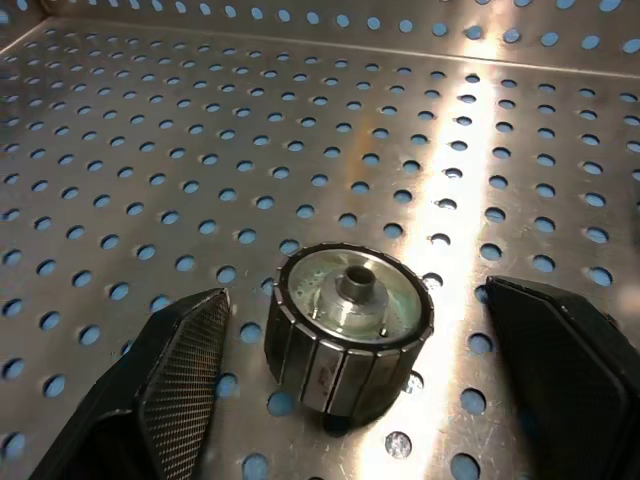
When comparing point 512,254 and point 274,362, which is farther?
point 512,254

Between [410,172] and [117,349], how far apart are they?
0.377 feet

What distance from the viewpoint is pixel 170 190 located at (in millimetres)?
151

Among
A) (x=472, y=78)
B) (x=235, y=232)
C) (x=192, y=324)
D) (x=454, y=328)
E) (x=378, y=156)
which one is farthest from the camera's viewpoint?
(x=472, y=78)

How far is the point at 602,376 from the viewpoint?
0.061 metres

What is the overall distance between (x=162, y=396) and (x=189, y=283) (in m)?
0.061

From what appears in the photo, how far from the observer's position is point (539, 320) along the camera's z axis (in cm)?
8.0

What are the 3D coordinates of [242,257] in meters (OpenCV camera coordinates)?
(-0.026, 0.004, 0.129)

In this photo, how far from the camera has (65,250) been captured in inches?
5.37

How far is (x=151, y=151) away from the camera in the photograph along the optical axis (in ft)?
0.548

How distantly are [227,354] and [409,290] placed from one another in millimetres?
53

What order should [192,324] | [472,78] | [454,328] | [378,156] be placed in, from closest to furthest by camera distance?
1. [192,324]
2. [454,328]
3. [378,156]
4. [472,78]

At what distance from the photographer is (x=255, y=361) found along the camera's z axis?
106 mm

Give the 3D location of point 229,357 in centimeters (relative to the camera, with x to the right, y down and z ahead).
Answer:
(-2.5, 3.1, 10.7)

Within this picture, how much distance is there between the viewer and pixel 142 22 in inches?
9.31

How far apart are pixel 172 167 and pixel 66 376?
8.6cm

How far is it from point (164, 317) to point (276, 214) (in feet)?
0.219

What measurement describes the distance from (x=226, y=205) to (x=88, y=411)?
0.093m

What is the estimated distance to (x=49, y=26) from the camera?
25.1cm

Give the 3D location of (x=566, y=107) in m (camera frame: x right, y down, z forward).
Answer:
(0.106, -0.060, 0.168)

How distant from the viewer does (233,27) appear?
218mm

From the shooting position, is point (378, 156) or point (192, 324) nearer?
point (192, 324)
